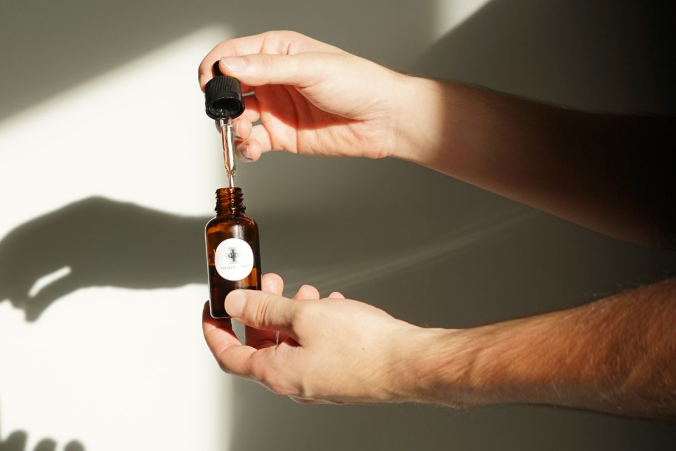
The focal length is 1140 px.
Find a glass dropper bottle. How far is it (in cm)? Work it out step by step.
Location: (230, 206)
Edge pixels: (217, 64), (228, 316)
Size in the image = √((228 − 217)² + (316 − 64)²) = 252 px
Real size ≈ 14.2 cm
Distance from the camera = focal length × real size ÷ size in the image = 1140 × 14.2 ÷ 252 = 64.2 cm
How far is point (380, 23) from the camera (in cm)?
76.4
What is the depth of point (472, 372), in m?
0.547
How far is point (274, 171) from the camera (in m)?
0.759
